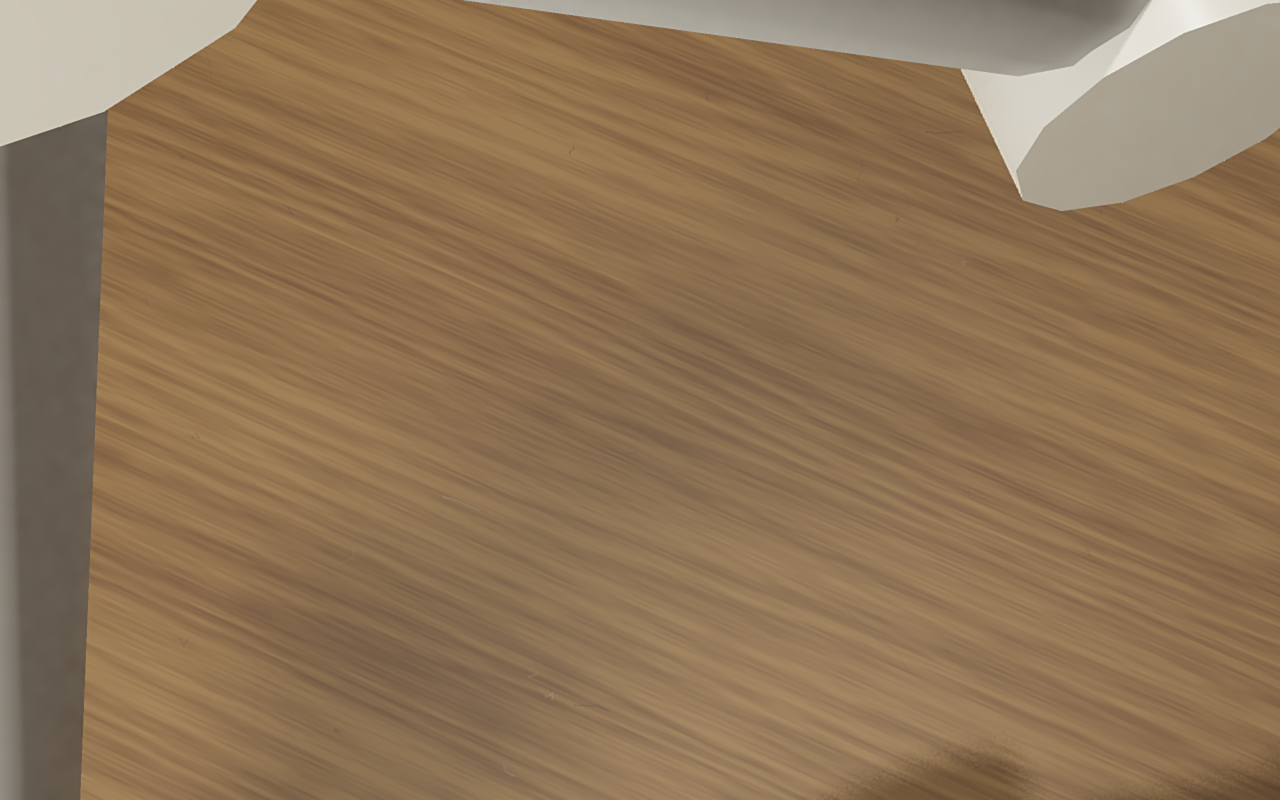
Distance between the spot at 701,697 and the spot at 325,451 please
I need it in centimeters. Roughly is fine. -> approx. 13 cm
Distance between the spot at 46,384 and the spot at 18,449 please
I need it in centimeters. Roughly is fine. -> approx. 1 cm
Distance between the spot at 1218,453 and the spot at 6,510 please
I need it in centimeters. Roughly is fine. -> approx. 52 cm
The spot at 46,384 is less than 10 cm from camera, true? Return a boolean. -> false
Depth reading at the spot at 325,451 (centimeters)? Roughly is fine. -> approx. 73 cm
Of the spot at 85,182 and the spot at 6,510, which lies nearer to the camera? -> the spot at 85,182
